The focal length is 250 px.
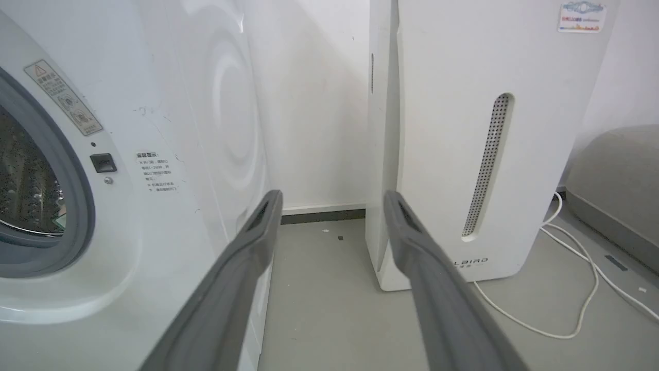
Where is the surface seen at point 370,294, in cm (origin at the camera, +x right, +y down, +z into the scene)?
(11.1, 29.9, 67.1)

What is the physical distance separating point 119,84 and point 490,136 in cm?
54.4

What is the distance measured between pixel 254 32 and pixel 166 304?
0.653m

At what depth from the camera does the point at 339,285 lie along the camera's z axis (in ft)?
2.314

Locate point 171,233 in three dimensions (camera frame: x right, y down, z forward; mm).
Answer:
(-193, 62, 308)

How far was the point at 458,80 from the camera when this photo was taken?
40.2 cm

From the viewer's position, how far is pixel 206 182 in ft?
1.061

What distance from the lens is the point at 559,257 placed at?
0.733m

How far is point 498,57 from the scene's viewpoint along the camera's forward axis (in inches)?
15.33

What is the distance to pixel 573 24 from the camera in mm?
372

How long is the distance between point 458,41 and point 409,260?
412 mm

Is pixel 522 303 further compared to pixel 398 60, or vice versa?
pixel 522 303

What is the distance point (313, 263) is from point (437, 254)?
2.451 ft

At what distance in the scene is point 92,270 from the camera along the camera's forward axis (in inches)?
13.96

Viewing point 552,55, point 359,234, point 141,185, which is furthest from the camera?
point 359,234

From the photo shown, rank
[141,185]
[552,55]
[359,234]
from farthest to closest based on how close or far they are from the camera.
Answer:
[359,234]
[552,55]
[141,185]

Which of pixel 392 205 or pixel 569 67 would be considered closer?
pixel 392 205

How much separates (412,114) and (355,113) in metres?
0.377

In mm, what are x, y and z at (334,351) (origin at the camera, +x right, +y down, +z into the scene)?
(13, 370, 550)

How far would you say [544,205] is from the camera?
538 millimetres

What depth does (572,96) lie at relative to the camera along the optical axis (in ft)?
1.404

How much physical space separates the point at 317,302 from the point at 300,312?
48mm

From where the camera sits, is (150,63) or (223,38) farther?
(223,38)
